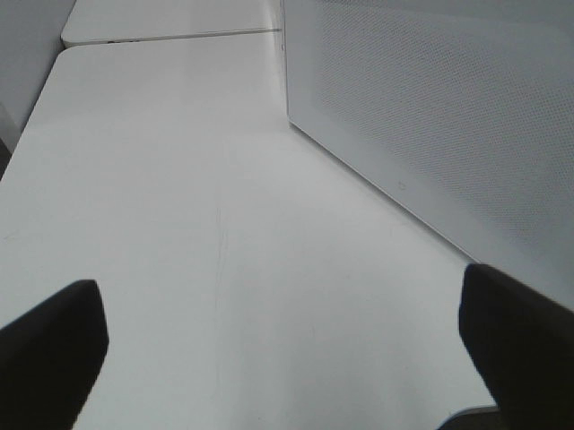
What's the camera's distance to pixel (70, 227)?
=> 475mm
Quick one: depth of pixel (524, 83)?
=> 282mm
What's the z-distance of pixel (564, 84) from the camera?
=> 262mm
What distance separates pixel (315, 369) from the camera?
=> 360mm
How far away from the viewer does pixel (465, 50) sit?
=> 305mm
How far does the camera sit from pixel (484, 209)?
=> 363mm
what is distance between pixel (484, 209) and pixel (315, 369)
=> 190mm
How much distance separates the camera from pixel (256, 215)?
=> 471mm
